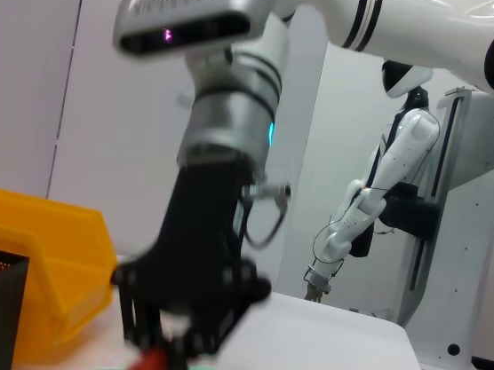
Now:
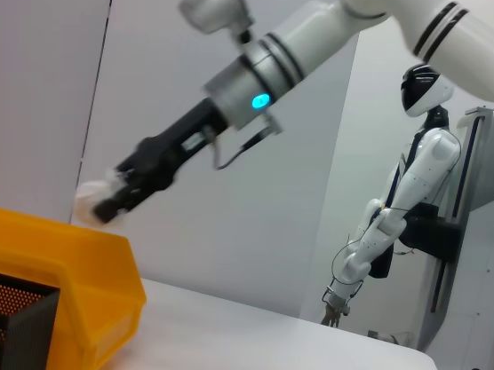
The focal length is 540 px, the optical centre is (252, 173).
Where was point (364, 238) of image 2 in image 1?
[345, 217]
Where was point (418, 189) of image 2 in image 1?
[397, 169]
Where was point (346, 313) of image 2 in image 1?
[327, 292]
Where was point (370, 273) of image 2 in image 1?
[350, 252]
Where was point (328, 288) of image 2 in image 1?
[309, 268]
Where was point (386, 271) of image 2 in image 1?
[366, 250]
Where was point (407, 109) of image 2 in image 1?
[387, 90]
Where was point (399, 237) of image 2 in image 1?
[379, 216]
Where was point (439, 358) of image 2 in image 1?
[417, 334]
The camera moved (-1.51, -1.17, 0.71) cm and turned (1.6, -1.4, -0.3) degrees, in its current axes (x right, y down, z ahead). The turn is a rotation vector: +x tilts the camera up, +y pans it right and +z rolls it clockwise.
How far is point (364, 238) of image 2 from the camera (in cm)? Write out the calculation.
Match in image 1: (345, 217)
Lens distortion: small
Without the rotation = (345, 217) rotated by (-1.6, 1.4, 0.3) degrees = (359, 233)
Parallax in x = 359 − 364 = -5 px, too small to triangulate
Estimated depth ≈ 176.0 cm
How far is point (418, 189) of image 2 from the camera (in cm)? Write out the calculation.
Match in image 1: (397, 169)
Lens distortion: small
Without the rotation = (397, 169) rotated by (-1.6, 1.4, 0.3) degrees = (411, 185)
Parallax in x = 411 − 418 = -7 px, too small to triangulate
Estimated depth ≈ 172.5 cm
